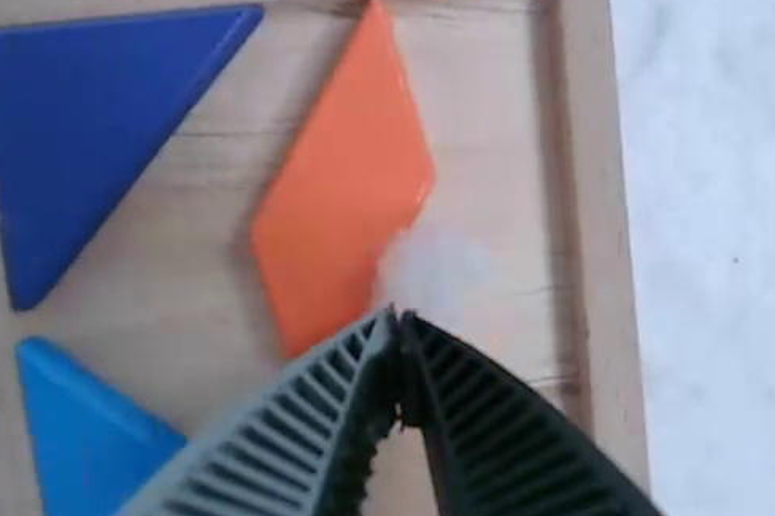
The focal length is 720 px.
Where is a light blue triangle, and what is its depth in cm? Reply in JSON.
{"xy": [81, 435], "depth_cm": 12.9}
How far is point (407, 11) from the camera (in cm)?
13.6
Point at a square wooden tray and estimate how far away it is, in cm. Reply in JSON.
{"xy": [585, 142], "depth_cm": 13.9}
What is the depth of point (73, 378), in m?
0.129
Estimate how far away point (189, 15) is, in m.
0.128
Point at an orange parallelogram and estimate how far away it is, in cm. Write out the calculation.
Position in the image: (339, 186)
Edges: (286, 153), (414, 221)
Span in pixels = sqrt((414 - 286)^2 + (221 - 153)^2) = 145 px
Real span ≈ 2.7 cm
Distance from the camera = focal length * real span / span in pixels = 720 * 2.7 / 145 = 13.4 cm
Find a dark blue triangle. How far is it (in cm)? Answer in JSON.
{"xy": [81, 119], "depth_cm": 12.5}
